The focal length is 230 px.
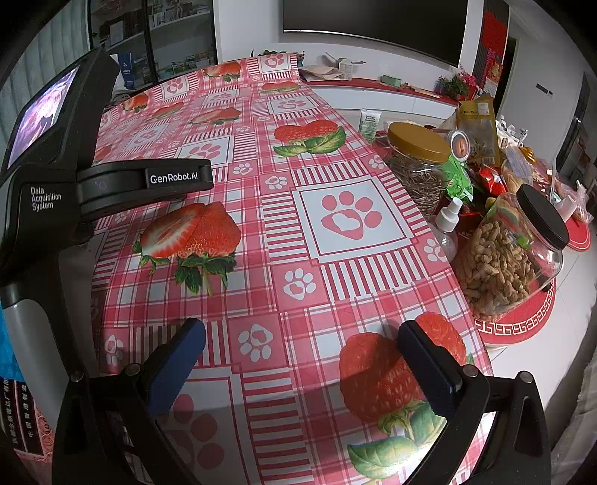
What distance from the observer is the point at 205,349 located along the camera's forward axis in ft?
0.344

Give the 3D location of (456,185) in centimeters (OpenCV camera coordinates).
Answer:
(29.9, -13.4, 35.4)

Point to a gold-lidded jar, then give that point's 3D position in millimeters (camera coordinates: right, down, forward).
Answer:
(418, 157), at (165, -137, 272)

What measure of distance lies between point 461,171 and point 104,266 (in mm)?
566

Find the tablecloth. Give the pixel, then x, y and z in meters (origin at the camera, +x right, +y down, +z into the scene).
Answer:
[336,224], at (0.024, -0.021, 0.156)

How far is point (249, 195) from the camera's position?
0.576ft

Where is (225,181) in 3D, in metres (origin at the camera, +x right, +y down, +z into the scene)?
(-0.067, -0.065, 0.188)

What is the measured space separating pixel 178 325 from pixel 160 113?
1.518 ft

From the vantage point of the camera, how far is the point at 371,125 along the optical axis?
434 millimetres

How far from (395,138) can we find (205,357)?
1.119 feet

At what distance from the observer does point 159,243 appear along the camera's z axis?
5.76 inches

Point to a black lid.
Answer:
(543, 217)

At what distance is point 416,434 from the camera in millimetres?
77

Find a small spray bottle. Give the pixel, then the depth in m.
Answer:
(448, 216), 0.259 m

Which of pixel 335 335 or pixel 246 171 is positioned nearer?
pixel 335 335

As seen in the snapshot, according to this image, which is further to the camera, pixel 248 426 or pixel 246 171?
pixel 246 171

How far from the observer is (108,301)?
0.377 feet

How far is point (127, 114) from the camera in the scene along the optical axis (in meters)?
0.377

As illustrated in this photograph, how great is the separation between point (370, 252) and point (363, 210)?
37 mm

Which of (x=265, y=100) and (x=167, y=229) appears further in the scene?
(x=265, y=100)

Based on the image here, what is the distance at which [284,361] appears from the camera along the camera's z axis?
104mm
